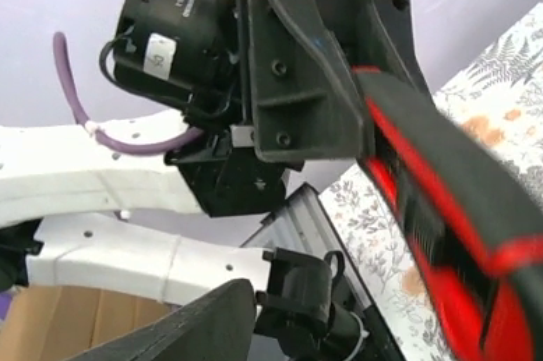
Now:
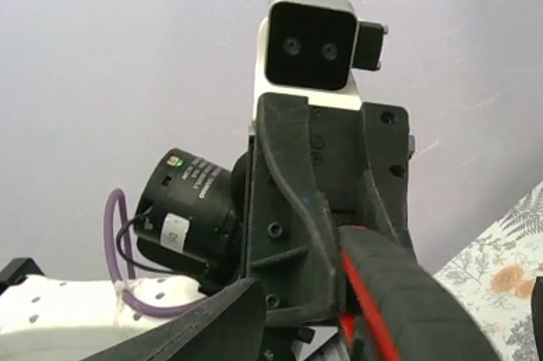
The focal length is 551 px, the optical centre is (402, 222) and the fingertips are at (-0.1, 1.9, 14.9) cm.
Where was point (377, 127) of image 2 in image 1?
out of view
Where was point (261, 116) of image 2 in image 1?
out of view
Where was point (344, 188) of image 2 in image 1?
[342, 20]
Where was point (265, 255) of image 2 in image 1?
[273, 95]
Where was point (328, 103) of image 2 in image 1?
out of view
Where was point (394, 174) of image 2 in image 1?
[397, 8]
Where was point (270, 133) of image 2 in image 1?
out of view
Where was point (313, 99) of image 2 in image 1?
out of view
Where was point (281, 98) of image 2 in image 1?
out of view
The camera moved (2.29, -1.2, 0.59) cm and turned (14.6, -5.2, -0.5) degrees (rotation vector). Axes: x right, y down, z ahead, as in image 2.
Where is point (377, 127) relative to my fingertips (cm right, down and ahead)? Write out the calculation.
Same point in image 1: out of view, so can't triangulate
Estimated depth ~ 24.5 cm
Right of the camera = (x - centre x) * depth / focal length = (377 - 402) * 24.5 / 551 = -1.1 cm
Down from the camera = (y - centre y) * depth / focal length = (127 - 222) * 24.5 / 551 = -4.2 cm
From the fingertips = (right, down, depth) - fingertips = (-1.1, -4.2, 24.5) - (-0.1, 1.9, 14.9) = (-1.0, -6.1, 9.6) cm
Between the fingers? no
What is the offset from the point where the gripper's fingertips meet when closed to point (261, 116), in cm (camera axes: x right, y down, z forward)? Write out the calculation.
Same point in image 1: out of view, so can't triangulate
Estimated depth ~ 23.2 cm
Right of the camera = (x - centre x) * depth / focal length = (261 - 402) * 23.2 / 551 = -5.9 cm
Down from the camera = (y - centre y) * depth / focal length = (116 - 222) * 23.2 / 551 = -4.5 cm
From the fingertips = (right, down, depth) - fingertips = (-5.9, -4.5, 23.2) - (-0.1, 1.9, 14.9) = (-5.8, -6.4, 8.3) cm
Between the fingers? no
